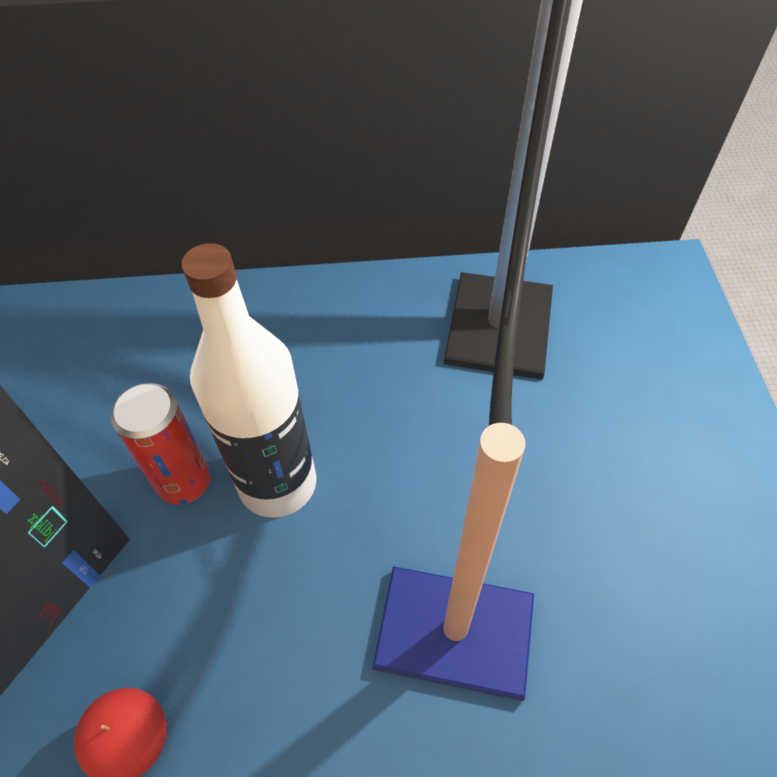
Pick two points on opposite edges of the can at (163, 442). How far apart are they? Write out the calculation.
True span ≈ 5.1 cm
Edge pixels: (136, 461), (189, 426)
Span in pixels = √((189 - 136)² + (461 - 426)²) = 64 px
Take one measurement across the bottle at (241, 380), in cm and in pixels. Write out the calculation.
True span ≈ 7.3 cm
Edge pixels: (197, 399), (290, 359)
Span in pixels = √((290 - 197)² + (399 - 359)²) = 101 px
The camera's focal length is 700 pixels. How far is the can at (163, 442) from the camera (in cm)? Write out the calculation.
Distance from the camera = focal length × true span / span in pixels = 700 × 5.1 / 64 = 55.8 cm
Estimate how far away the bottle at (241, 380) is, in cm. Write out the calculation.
Distance from the camera = focal length × true span / span in pixels = 700 × 7.3 / 101 = 50.6 cm
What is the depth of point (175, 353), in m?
0.767
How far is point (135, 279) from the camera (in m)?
0.828
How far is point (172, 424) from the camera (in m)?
0.570
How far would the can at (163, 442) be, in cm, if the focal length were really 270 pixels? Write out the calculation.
Distance from the camera = focal length × true span / span in pixels = 270 × 5.1 / 64 = 21.5 cm
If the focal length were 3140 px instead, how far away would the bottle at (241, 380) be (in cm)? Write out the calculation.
Distance from the camera = focal length × true span / span in pixels = 3140 × 7.3 / 101 = 227.0 cm
